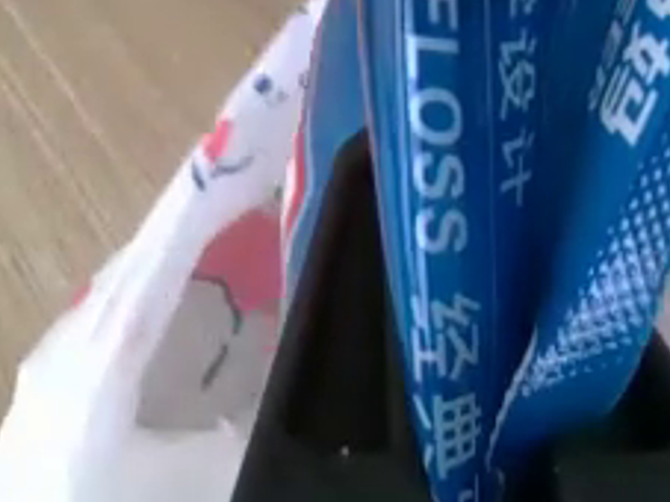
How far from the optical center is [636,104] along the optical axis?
0.068m

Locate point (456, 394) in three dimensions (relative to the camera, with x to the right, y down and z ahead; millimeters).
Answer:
(10, 11, 76)

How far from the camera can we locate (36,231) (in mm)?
371

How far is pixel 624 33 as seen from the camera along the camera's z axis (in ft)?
0.224

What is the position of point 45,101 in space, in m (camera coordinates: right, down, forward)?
(-0.120, -0.062, 0.396)

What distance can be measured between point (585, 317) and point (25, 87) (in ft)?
1.200

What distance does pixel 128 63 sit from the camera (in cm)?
40.2

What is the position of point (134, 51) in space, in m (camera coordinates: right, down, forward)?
(-0.085, -0.085, 0.405)

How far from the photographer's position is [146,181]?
1.238 feet

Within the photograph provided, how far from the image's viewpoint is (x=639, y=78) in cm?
6.7

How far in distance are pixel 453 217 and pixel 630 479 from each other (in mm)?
26

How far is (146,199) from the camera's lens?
1.228 feet

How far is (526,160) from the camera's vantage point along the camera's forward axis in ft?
0.241

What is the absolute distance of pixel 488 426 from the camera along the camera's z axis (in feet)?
0.255
